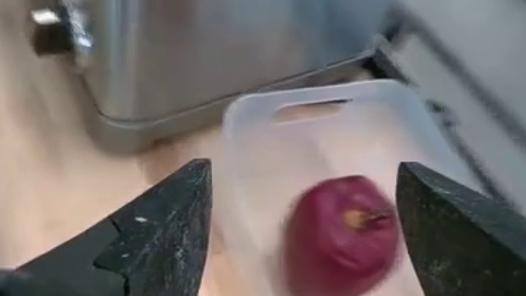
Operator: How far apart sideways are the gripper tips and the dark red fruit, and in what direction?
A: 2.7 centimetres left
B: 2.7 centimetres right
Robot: B
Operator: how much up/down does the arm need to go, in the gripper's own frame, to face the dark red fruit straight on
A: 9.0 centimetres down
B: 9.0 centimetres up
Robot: A
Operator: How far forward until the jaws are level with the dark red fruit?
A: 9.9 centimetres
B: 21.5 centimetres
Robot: A
